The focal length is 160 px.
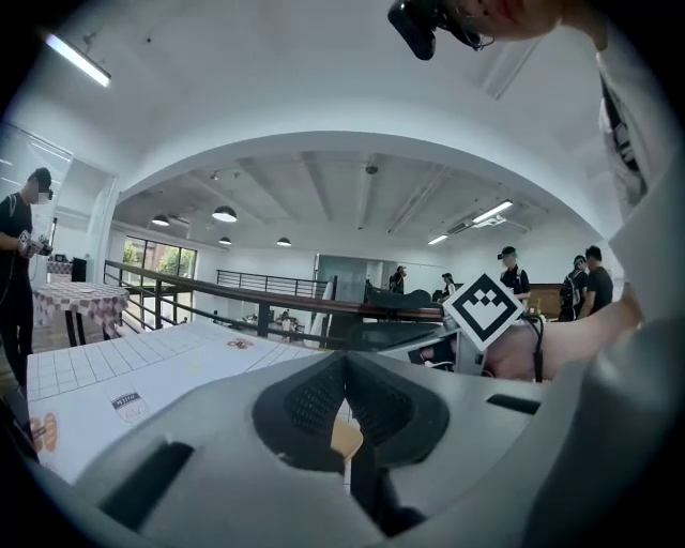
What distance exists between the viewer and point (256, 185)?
3865 millimetres

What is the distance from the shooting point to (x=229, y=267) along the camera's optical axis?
639.7cm

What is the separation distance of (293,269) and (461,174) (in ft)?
20.607

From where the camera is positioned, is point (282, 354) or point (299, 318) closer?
point (282, 354)

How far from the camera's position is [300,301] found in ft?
3.143

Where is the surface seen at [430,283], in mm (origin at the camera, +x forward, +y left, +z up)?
(6158, -3575, -429)

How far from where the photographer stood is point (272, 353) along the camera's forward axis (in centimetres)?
69.0

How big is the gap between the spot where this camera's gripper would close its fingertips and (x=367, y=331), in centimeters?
63.4

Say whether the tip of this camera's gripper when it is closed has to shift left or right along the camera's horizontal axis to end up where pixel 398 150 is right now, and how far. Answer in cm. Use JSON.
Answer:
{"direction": "right", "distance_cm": 42.5}

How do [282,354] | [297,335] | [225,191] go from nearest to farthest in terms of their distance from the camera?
[282,354] → [297,335] → [225,191]

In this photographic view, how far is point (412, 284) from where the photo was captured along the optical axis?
20.358ft

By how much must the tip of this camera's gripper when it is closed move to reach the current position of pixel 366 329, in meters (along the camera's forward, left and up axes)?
(0.594, -0.097, -0.202)

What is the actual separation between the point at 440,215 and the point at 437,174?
2.073m

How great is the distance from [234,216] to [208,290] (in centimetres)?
256.2

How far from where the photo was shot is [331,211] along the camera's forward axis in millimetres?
5685

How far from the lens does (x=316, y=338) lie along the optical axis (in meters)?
0.954

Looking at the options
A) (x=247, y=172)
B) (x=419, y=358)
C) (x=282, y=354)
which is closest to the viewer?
(x=419, y=358)

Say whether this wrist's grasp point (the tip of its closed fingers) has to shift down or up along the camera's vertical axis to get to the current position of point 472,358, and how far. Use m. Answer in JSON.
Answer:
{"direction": "down", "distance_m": 0.039}

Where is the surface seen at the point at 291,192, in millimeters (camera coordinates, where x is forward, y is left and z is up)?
(4502, 1561, 2443)

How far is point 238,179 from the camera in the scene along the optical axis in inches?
137.16

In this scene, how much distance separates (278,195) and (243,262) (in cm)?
358.5

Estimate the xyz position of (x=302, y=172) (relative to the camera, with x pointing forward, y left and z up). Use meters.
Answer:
(3.599, 1.014, 2.482)

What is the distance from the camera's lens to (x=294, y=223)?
6519mm

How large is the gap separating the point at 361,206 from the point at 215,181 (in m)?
4.285

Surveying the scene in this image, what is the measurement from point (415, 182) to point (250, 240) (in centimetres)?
649.4

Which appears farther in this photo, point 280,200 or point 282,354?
point 280,200

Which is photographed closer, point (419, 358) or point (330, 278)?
point (419, 358)
